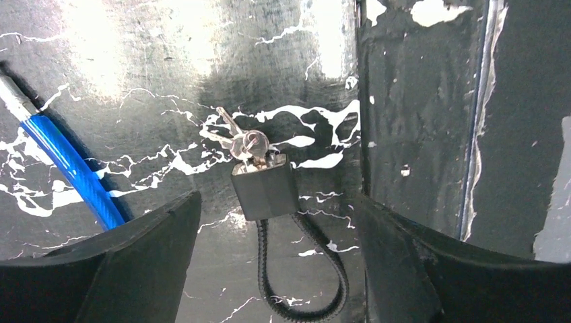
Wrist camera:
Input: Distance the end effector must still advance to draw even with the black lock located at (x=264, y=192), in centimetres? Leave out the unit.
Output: 1.4
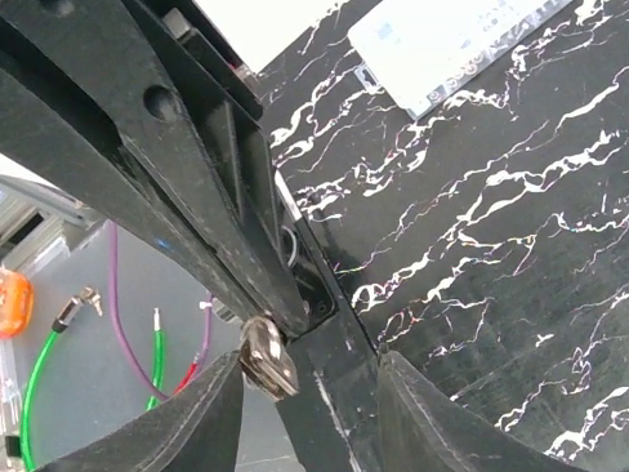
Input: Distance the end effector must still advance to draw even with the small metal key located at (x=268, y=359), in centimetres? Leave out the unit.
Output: 1.1
